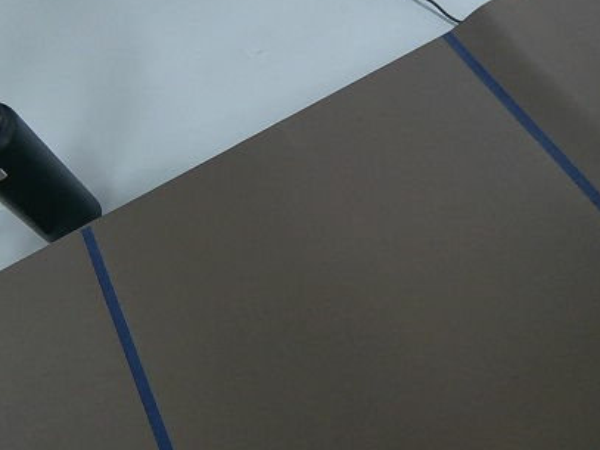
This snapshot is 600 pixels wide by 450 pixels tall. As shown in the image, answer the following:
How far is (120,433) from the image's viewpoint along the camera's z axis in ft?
1.81

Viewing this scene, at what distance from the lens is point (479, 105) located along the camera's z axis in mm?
628

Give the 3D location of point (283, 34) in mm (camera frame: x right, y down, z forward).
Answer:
(-20, -241, 864)

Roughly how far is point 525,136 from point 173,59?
0.48m

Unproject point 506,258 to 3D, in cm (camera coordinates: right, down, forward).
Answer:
(16.8, 2.8, 55.2)

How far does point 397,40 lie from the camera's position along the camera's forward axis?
0.82m

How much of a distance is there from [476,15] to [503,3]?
0.03m

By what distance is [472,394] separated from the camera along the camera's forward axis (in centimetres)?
50.8

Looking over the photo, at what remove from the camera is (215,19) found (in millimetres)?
901

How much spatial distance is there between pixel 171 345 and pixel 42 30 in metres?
0.58

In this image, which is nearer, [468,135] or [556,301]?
[556,301]

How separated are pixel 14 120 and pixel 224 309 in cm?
26.8

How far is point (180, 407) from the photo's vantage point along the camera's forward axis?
55.2 cm

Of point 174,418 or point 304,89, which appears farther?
point 304,89

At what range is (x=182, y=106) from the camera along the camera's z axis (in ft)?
2.75

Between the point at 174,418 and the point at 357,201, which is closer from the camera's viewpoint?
the point at 174,418

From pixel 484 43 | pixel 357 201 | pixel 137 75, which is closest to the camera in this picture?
pixel 357 201

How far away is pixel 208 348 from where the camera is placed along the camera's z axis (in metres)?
0.57

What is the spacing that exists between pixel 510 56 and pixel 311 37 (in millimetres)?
288

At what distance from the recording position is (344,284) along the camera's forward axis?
22.56 inches

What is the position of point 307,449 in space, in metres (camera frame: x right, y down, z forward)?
(0.006, 0.167, 0.516)

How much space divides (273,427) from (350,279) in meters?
0.13

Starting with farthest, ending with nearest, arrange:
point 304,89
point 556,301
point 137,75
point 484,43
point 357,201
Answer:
point 137,75 > point 304,89 > point 484,43 > point 357,201 > point 556,301
